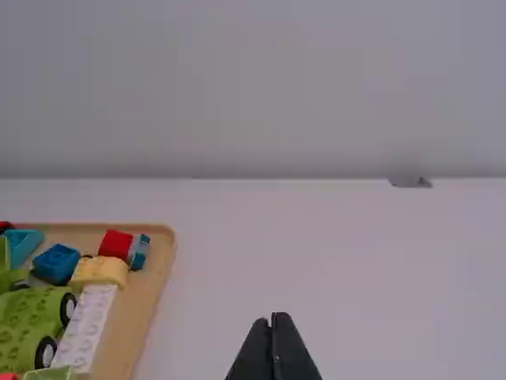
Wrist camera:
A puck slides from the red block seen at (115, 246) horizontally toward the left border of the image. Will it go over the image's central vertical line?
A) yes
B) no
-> B) no
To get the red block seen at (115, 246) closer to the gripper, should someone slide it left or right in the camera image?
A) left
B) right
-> B) right
